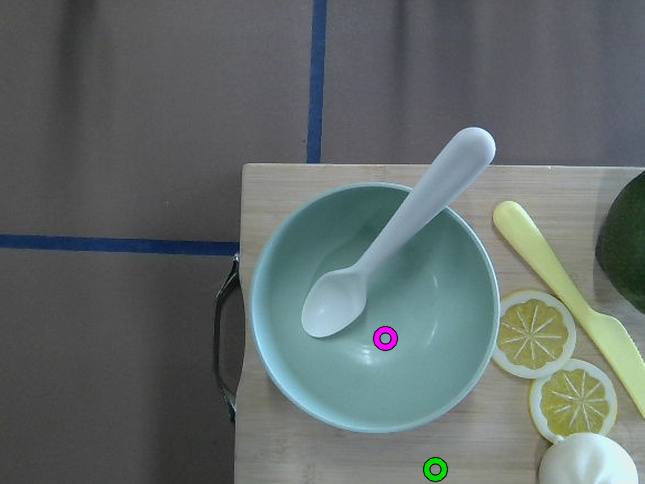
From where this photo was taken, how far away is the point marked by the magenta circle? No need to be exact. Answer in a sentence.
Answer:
It's roughly 13 inches from the lens.
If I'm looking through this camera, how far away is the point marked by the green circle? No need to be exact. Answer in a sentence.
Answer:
The point marked by the green circle sits about 14 inches away.
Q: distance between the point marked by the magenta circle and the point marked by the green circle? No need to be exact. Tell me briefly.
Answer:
Estimated: 4 inches.
